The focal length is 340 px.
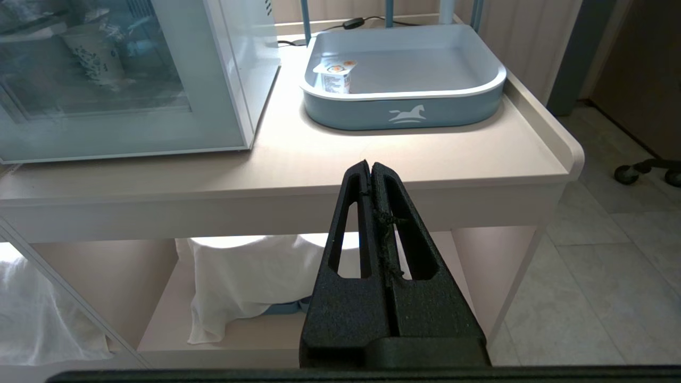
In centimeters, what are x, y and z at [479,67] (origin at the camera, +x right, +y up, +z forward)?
(25.8, 23.6, 64.3)

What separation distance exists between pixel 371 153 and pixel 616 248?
1.48 m

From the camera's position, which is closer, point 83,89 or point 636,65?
point 83,89

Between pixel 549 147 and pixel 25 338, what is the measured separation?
3.849 ft

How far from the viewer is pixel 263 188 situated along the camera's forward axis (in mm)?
461

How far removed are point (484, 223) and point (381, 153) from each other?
0.18 meters

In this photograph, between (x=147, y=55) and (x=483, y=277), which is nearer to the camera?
(x=147, y=55)

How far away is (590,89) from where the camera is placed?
224.6cm

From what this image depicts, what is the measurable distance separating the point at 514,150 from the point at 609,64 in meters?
2.26

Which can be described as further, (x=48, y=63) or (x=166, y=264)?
(x=166, y=264)

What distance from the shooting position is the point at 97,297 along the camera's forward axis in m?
0.71

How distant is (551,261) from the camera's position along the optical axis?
139.2cm

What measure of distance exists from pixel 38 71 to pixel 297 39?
606 millimetres

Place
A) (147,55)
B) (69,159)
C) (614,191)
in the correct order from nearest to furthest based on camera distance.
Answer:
(147,55) < (69,159) < (614,191)

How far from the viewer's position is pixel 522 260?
583 mm

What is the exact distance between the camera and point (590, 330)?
1.20m

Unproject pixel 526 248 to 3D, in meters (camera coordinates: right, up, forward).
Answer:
(0.303, -0.091, 0.563)

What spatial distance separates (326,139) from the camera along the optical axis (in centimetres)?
53.9

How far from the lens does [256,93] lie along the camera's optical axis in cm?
55.8

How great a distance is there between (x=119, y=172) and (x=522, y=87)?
64.0 centimetres

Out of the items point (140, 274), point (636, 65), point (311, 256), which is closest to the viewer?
point (311, 256)

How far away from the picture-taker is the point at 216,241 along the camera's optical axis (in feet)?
2.40

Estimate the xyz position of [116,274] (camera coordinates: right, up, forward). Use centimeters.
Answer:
(-50.0, -18.1, 76.3)
